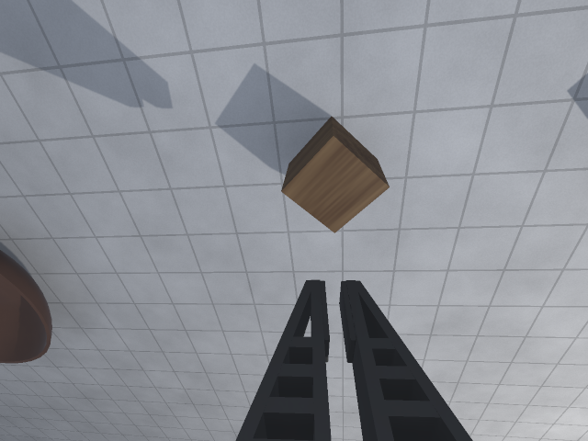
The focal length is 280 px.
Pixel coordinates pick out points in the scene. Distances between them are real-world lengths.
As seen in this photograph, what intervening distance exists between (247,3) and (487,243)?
0.193 meters

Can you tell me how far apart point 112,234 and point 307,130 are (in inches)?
6.38

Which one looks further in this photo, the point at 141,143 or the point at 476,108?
the point at 141,143

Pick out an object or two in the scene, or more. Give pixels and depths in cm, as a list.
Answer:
- block (333, 176): 12.9 cm

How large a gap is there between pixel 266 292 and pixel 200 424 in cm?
28.4

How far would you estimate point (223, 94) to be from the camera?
0.484 feet

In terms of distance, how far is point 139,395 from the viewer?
0.348 meters

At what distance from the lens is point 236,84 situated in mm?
144

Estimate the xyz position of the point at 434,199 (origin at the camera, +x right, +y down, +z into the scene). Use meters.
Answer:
(0.084, -0.012, 0.169)

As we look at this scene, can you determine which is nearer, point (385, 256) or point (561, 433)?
point (385, 256)

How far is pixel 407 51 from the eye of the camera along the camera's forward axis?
0.427ft

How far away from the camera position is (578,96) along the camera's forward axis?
0.134 meters

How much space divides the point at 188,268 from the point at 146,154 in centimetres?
9.2

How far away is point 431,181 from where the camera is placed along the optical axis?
0.536 feet

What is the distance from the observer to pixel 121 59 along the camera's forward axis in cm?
14.3

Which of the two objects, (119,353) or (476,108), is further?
(119,353)

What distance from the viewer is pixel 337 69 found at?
0.137 m

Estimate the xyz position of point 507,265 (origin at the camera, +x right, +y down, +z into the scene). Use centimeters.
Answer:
(14.4, 3.0, 19.1)
